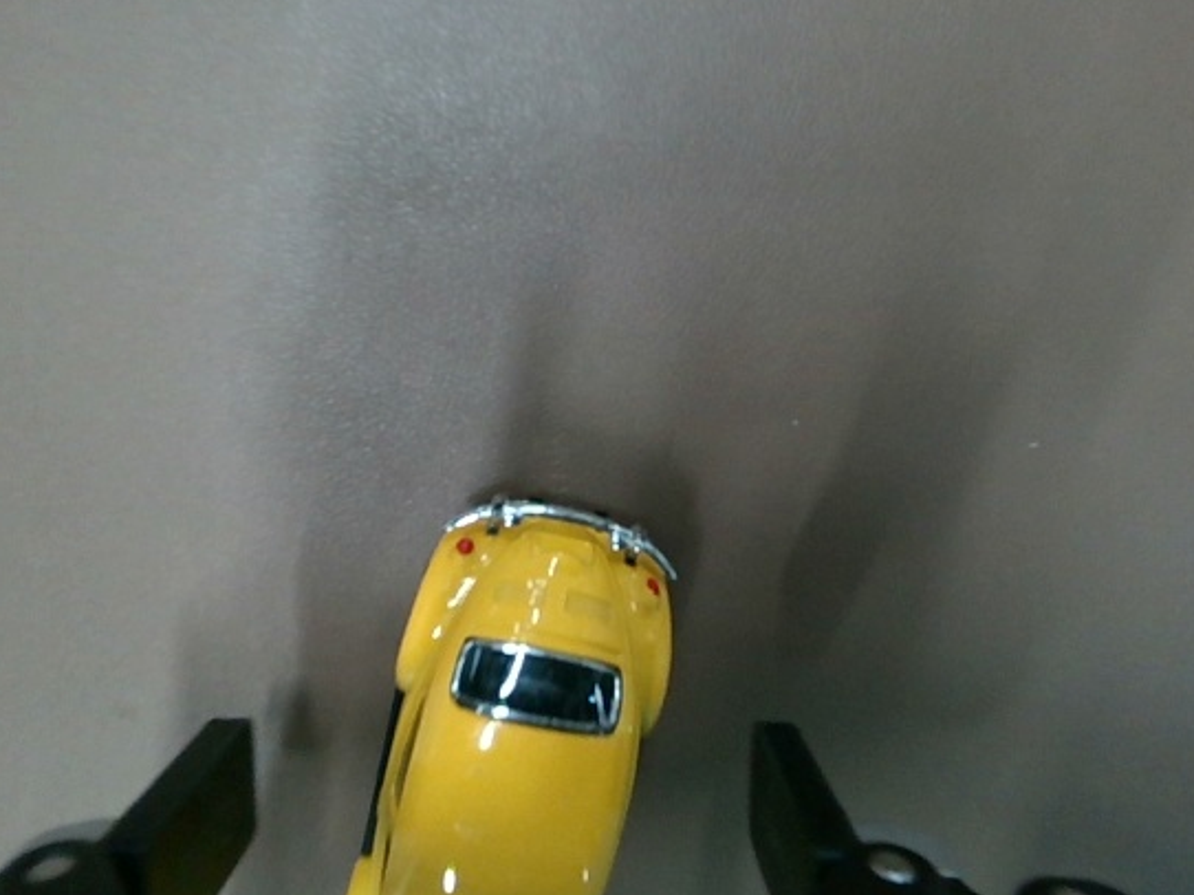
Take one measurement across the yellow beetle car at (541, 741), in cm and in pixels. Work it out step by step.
Actual size ≈ 4.0 cm
Edges: (393, 708), (636, 762)
Apparent size = √((636 - 393)² + (762 - 708)²) = 249 px
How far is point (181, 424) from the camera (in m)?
0.150
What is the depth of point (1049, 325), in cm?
14.9
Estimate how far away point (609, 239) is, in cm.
14.6
